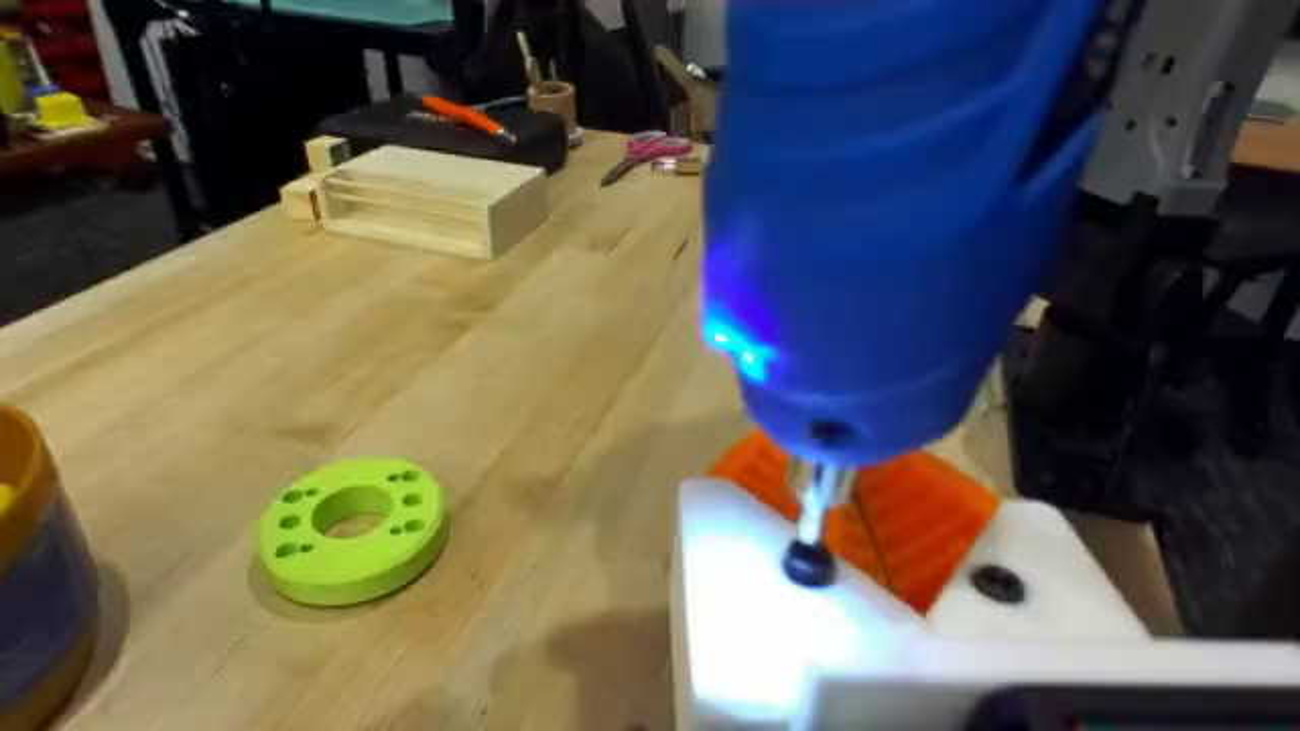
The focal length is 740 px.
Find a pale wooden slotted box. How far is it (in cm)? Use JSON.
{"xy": [449, 204], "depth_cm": 66.0}
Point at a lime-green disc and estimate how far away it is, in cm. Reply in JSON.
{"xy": [332, 569], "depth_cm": 33.5}
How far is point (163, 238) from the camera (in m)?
2.741
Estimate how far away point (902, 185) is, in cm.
9.3
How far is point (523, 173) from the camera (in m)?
0.704
